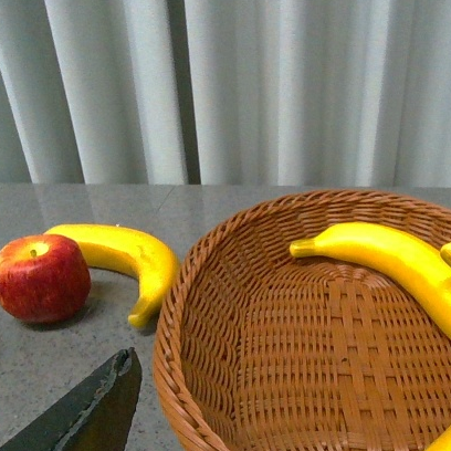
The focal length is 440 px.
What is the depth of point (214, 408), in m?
0.250
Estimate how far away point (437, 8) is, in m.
0.540
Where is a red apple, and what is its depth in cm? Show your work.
Position in the image: (41, 270)
Edge pixels: (41, 234), (41, 322)
Apparent size = 322 − 234 = 88 px
True size ≈ 7.1 cm
Depth = focal length × true size ÷ apparent size = 440 × 7.1 ÷ 88 = 35.5 cm
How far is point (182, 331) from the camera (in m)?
0.263
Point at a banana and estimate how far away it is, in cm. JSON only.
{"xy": [132, 252], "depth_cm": 39.2}
